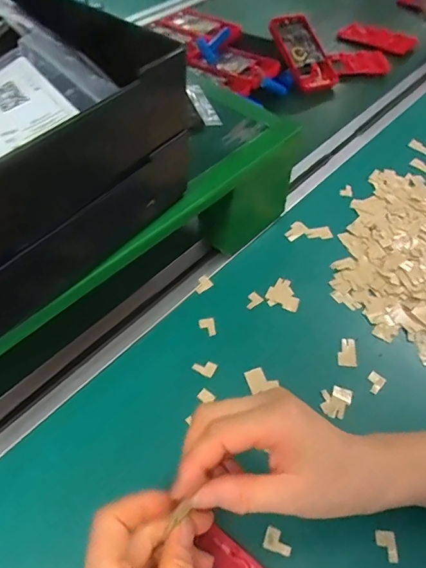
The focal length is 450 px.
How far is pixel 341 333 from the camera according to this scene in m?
0.401

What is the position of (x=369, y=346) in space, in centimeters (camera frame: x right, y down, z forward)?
(13.9, 5.5, 39.4)

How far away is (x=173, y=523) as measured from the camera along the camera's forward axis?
0.792 ft

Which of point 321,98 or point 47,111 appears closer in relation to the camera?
point 47,111

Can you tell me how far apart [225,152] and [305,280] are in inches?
5.61

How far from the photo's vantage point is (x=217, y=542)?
285mm

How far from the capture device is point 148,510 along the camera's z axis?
23.2cm

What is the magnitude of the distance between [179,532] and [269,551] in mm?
92

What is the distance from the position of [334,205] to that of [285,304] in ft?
0.495

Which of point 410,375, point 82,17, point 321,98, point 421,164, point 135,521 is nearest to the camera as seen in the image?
point 135,521

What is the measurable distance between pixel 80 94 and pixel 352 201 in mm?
346

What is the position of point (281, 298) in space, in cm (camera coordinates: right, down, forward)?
(6.4, 1.4, 41.9)

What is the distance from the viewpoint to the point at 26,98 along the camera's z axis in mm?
239

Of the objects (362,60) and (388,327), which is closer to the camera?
(388,327)

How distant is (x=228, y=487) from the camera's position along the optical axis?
23.9cm

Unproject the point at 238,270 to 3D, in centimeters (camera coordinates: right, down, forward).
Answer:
(2.5, -1.3, 43.0)

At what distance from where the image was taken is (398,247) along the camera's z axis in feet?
1.491

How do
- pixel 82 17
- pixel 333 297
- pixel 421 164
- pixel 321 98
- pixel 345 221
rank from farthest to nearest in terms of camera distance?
pixel 321 98
pixel 421 164
pixel 345 221
pixel 333 297
pixel 82 17

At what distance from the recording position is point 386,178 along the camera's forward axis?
523 mm

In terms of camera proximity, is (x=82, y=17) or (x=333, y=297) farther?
(x=333, y=297)

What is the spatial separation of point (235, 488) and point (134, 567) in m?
0.062

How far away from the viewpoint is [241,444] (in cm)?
23.4

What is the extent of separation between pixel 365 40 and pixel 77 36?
0.625 m
